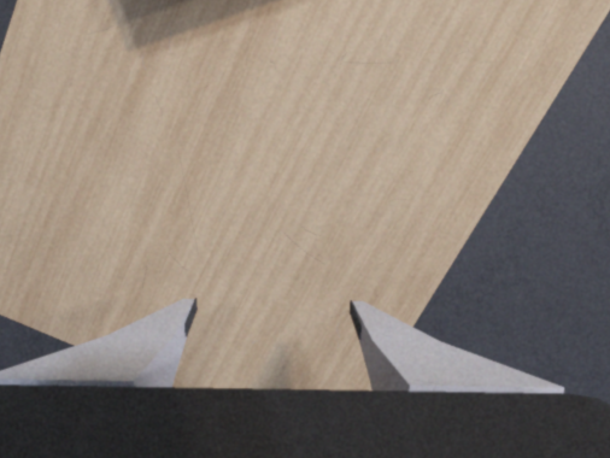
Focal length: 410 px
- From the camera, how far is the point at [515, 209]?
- About 0.197 metres
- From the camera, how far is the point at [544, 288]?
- About 0.210 metres
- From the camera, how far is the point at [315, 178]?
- About 0.186 metres
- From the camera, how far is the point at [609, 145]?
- About 0.190 metres
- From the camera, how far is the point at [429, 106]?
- About 0.179 metres
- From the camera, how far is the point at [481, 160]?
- About 0.188 metres
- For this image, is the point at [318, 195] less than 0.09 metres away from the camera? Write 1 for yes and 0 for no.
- 0
